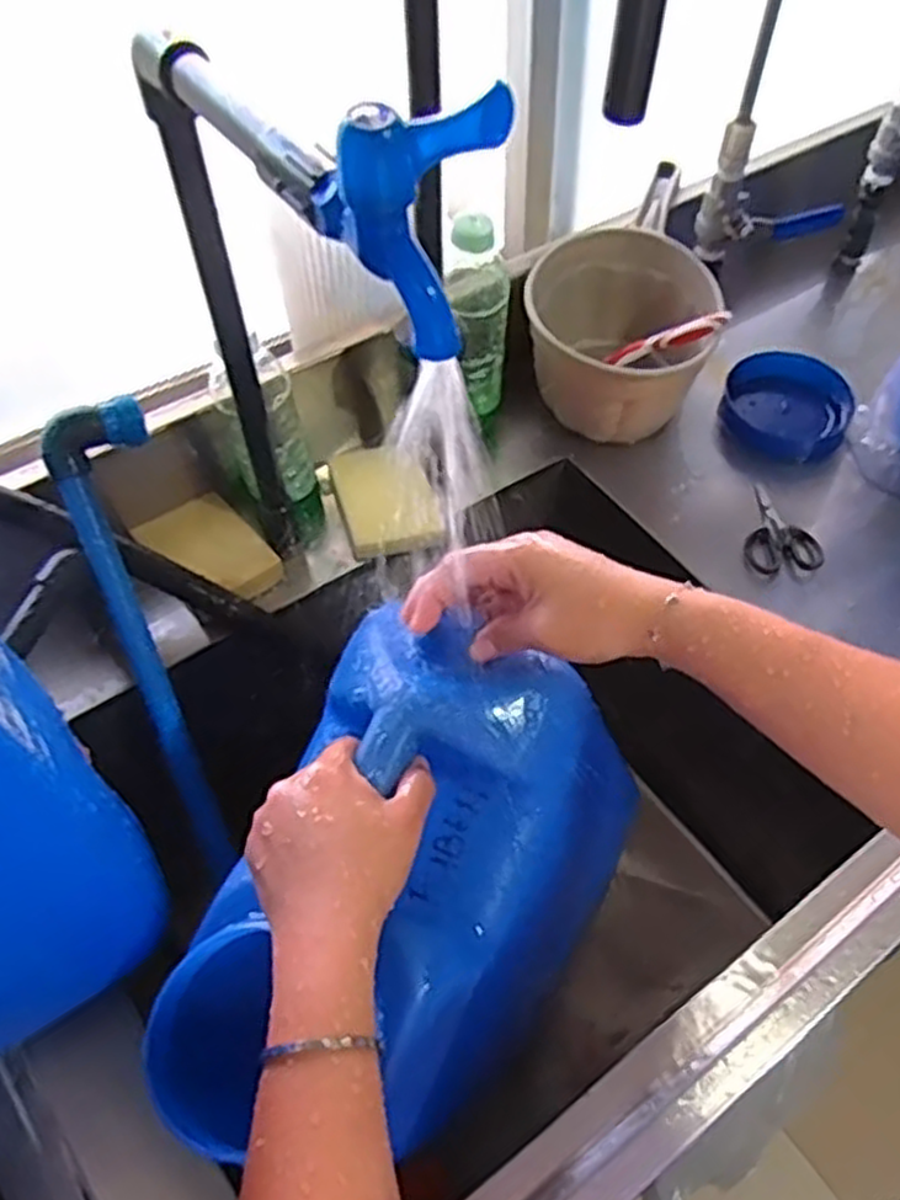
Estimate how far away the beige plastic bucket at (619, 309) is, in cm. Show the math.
Endpoints: (623, 227), (623, 444)
True span ≈ 19.6 cm
Span in pixels = 444 - 227 = 217 px
Focal length ≈ 860 px
Depth = focal length · true span / span in pixels = 860 · 19.6 / 217 = 77.7 cm
